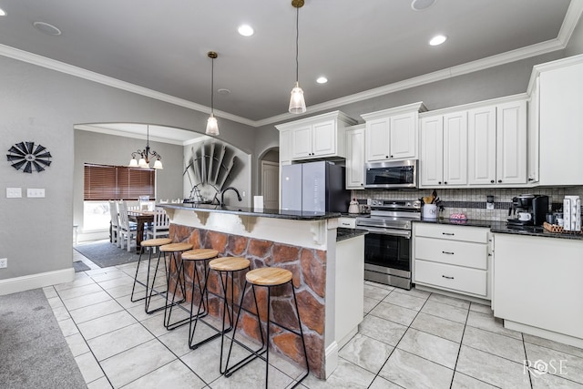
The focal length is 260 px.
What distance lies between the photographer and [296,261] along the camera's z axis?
6.24 ft

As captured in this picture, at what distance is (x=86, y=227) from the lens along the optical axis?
21.2 ft

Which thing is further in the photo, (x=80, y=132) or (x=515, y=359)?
(x=80, y=132)

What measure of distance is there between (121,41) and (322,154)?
290 centimetres

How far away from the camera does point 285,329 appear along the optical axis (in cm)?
179

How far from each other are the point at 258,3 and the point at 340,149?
228 centimetres

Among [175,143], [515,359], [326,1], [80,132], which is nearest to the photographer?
[515,359]

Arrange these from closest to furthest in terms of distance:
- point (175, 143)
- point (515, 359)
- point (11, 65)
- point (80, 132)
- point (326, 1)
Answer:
point (515, 359), point (326, 1), point (11, 65), point (80, 132), point (175, 143)

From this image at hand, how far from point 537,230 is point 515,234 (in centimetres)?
26

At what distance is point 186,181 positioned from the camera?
8.39 m

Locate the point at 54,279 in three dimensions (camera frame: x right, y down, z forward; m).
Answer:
(-3.14, 1.12, 3.40)

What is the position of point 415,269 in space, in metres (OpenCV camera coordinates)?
(1.55, 0.93, 3.20)

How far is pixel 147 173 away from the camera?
760 centimetres

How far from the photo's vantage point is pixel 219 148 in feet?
23.5

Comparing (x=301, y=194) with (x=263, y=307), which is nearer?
(x=263, y=307)

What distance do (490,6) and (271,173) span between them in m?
4.96

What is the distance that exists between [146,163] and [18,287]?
11.8 ft

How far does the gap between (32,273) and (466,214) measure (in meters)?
5.64

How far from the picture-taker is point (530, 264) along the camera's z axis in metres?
2.22

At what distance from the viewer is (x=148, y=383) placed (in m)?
1.64

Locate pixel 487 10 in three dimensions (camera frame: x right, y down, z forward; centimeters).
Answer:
(180, -168, 235)

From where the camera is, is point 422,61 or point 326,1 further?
point 422,61

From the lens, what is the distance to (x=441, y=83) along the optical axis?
3.58m
